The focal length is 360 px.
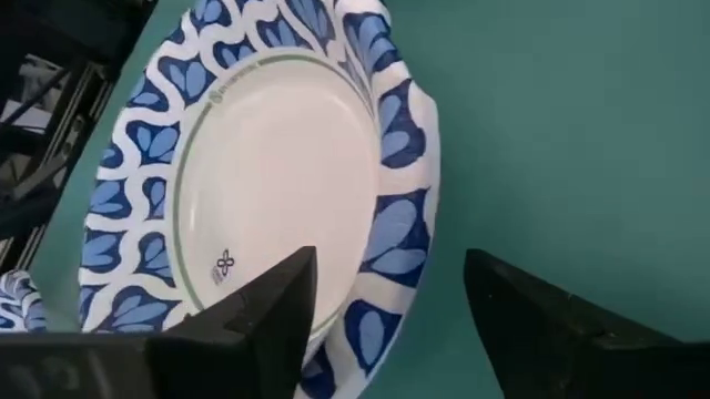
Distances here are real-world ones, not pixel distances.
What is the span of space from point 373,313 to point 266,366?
0.029m

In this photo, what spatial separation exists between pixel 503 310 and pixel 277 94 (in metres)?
0.145

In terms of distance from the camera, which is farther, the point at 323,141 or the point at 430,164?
the point at 323,141

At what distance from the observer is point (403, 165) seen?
3.52 inches

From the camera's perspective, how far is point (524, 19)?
0.129 meters

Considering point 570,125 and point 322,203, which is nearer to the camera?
point 570,125

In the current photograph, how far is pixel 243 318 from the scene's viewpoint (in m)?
0.064

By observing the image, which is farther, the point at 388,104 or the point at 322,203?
the point at 322,203

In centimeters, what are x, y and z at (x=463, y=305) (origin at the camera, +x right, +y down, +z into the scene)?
(3.5, 3.5, 11.9)

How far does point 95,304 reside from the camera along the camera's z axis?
165mm

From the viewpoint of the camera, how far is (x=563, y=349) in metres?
0.062

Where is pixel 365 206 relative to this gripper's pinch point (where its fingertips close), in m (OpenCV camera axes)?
(-0.007, -0.016, 0.032)

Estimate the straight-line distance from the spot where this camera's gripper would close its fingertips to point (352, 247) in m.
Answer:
0.035

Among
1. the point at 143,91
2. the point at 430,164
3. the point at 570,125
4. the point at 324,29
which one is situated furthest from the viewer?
the point at 143,91

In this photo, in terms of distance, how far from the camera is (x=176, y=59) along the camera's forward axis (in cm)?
18.5

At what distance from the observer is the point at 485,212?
0.398 ft

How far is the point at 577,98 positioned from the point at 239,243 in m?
0.154

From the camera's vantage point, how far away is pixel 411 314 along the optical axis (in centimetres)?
12.9

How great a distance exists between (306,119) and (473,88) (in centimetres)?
7.5

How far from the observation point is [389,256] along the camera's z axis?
0.282 feet

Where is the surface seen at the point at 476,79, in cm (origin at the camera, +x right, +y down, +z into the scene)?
(4.5, -4.6, 13.4)

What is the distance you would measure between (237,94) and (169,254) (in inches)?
3.61

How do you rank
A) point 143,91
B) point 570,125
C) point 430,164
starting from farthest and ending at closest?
1. point 143,91
2. point 570,125
3. point 430,164

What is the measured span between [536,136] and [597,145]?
0.018 metres

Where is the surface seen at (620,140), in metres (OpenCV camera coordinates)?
(0.077, -0.018, 0.104)

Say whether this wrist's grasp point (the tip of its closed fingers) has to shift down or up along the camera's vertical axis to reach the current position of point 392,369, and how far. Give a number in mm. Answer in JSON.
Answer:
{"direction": "down", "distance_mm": 42}

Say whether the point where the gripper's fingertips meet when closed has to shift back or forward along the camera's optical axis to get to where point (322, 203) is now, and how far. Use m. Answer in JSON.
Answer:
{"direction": "forward", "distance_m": 0.045}
